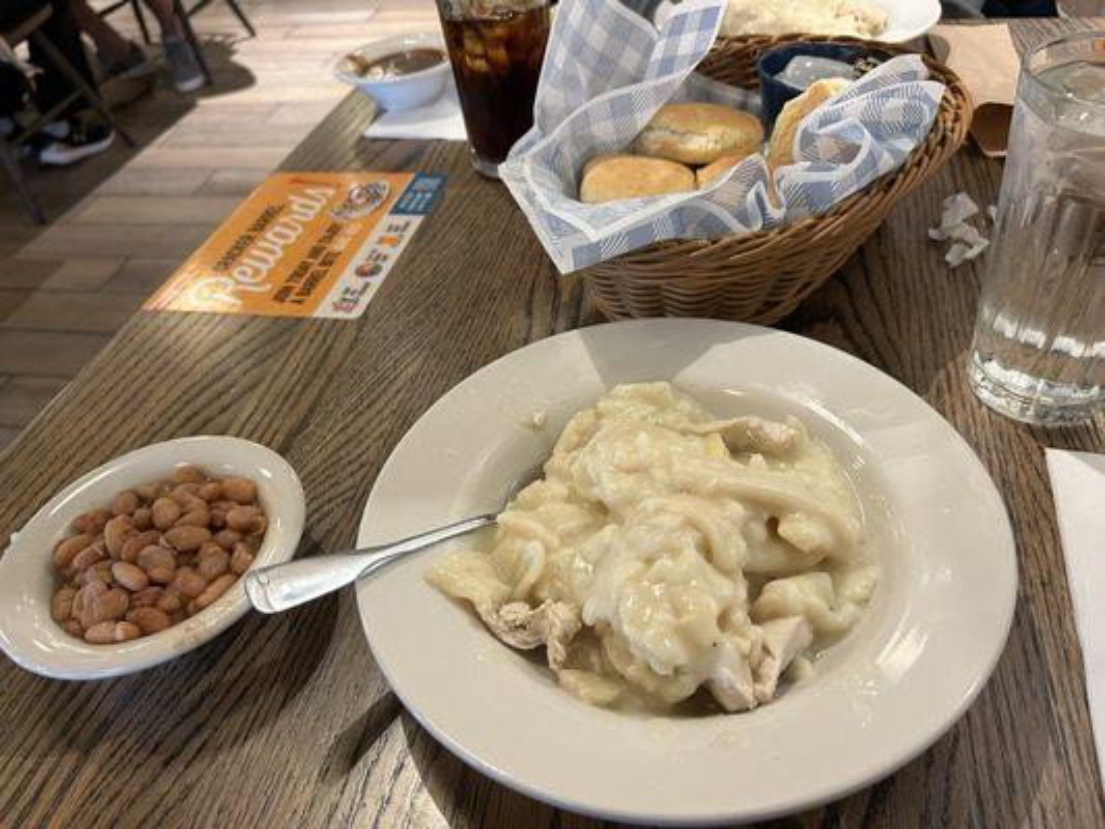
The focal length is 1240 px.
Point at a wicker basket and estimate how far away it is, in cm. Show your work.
Location: (774, 251)
Edge pixels: (612, 318), (965, 90)
Span in pixels = sqrt((965 - 612)^2 + (318 - 90)^2) = 420 px
Real span ≈ 19.7 cm
Depth = focal length * real span / span in pixels = 1240 * 19.7 / 420 = 58.2 cm
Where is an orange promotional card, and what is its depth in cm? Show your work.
Location: (305, 245)
Edge pixels: (146, 307), (442, 189)
Span in pixels = sqrt((442 - 146)^2 + (307 - 189)^2) = 319 px
Real span ≈ 19.4 cm
Depth = focal length * real span / span in pixels = 1240 * 19.4 / 319 = 75.4 cm
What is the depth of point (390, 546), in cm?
49.0
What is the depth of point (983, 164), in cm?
73.8
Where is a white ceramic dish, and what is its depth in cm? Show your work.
Location: (743, 749)
Edge pixels: (370, 581), (1010, 587)
Span in pixels = sqrt((1010 - 370)^2 + (587 - 581)^2) = 640 px
Real span ≈ 23.5 cm
Depth = focal length * real span / span in pixels = 1240 * 23.5 / 640 = 45.5 cm
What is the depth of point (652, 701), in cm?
45.5
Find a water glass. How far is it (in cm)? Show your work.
Location: (1047, 247)
Edge pixels: (1035, 421), (1068, 36)
Span in pixels = sqrt((1068 - 1035)^2 + (421 - 36)^2) = 386 px
Real span ≈ 16.8 cm
Depth = focal length * real span / span in pixels = 1240 * 16.8 / 386 = 54.0 cm
